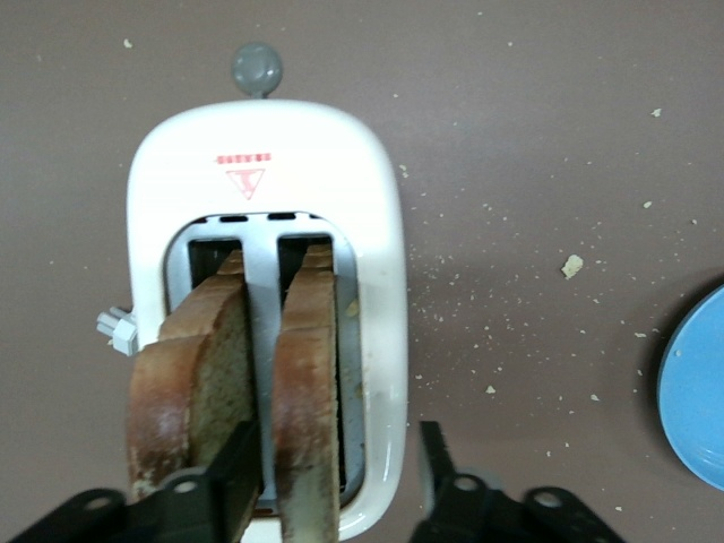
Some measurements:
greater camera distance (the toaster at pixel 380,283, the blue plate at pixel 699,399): the blue plate
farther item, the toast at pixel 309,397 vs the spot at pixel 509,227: the spot at pixel 509,227
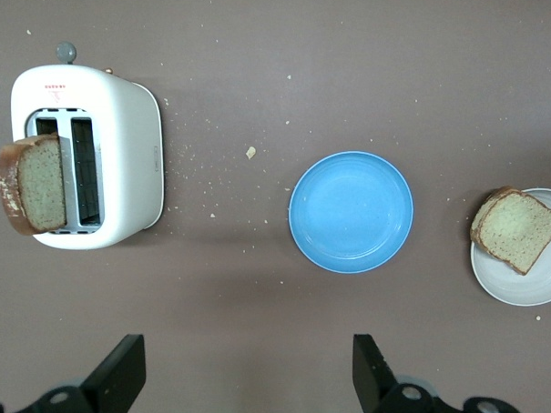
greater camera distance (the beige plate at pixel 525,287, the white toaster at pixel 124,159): the beige plate
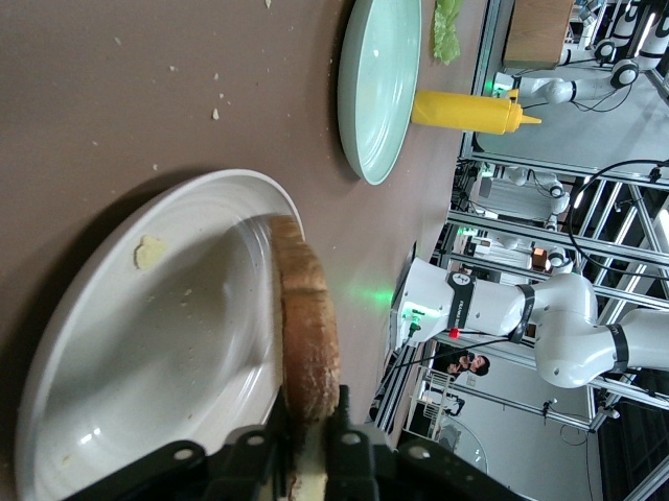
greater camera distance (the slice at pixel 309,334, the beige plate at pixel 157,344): the beige plate
